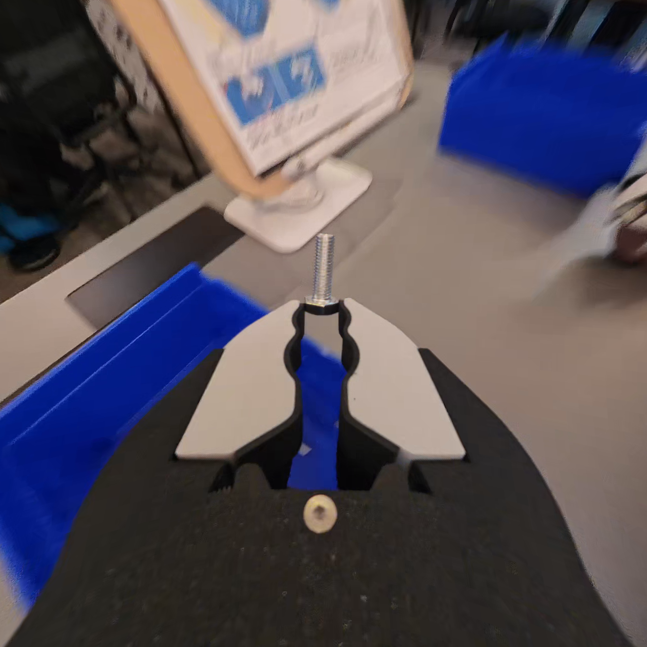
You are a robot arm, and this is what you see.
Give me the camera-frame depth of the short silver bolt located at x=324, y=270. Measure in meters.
0.129m
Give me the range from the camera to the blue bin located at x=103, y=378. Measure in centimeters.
25.2cm
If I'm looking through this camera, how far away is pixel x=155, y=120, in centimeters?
214.5cm
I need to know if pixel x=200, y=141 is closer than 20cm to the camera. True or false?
false
